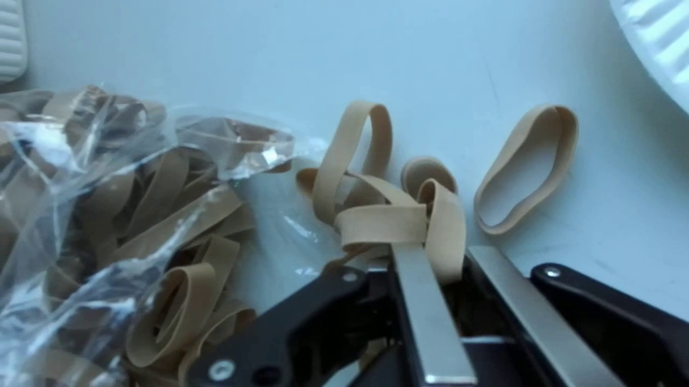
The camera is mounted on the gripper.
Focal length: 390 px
Give me the depth of the point at (331, 280). -> 4.5 in.
What's the distance to the point at (495, 153) from the camera position? -> 6.3 in.
distance camera the point at (358, 344) -> 4.7 in.
Tell me the distance between the camera and the point at (395, 55). -> 6.3 in.
camera distance: the point at (164, 329) less than the point at (112, 281)? -> No.
